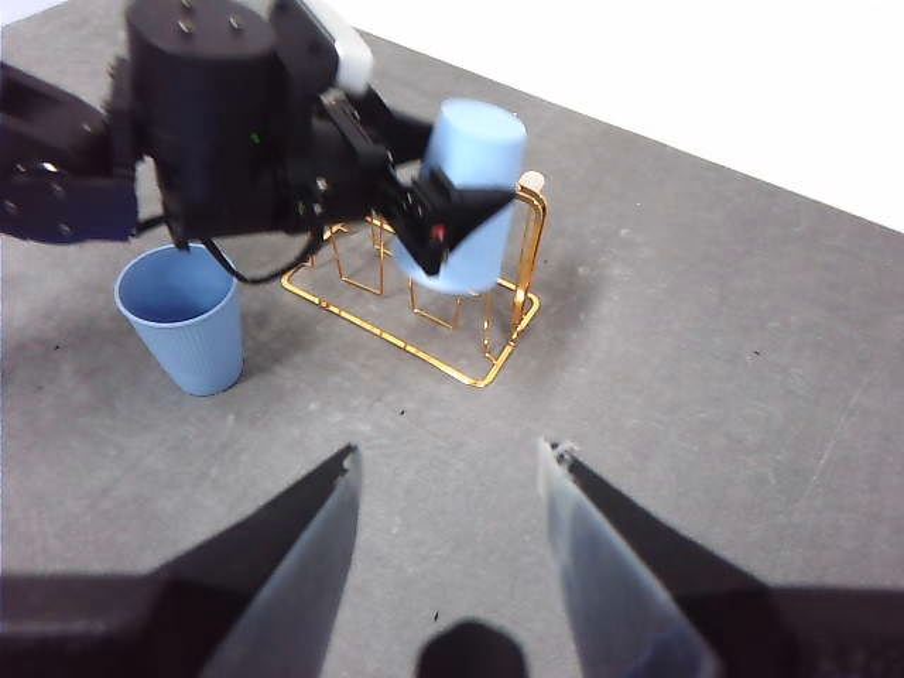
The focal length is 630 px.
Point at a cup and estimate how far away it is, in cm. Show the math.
Position in the image: (177, 295)
Edges: (146, 252), (238, 378)
Apparent span = √((238 − 146)² + (378 − 252)²) = 156 px
Actual span ≈ 11.9 cm
Depth = focal length × actual span ÷ apparent span = 630 × 11.9 ÷ 156 = 48.1 cm
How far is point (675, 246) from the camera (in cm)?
69.1
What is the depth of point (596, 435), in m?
0.54
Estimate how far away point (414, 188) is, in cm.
36.1
